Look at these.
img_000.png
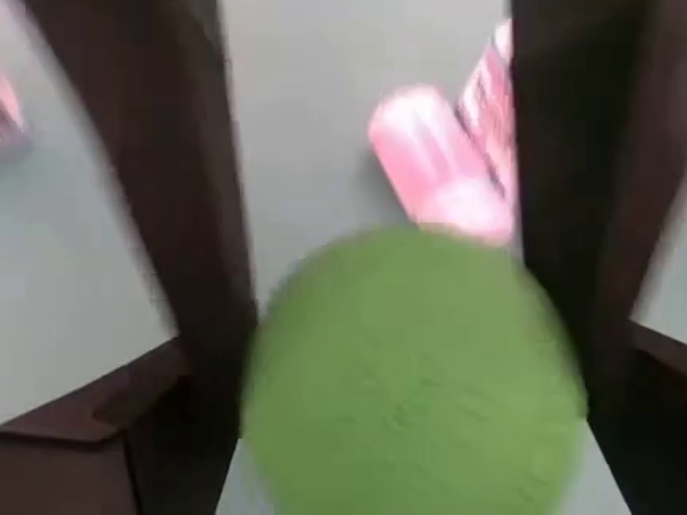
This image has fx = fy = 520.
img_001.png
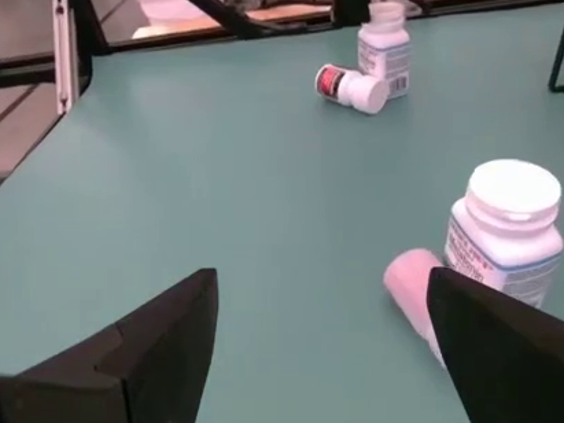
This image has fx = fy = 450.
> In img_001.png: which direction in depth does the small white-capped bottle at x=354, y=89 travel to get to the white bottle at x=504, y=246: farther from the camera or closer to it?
closer
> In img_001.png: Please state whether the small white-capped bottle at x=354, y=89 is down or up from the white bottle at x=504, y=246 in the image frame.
up
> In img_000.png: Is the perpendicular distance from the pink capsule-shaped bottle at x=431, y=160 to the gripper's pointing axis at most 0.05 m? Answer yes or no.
yes
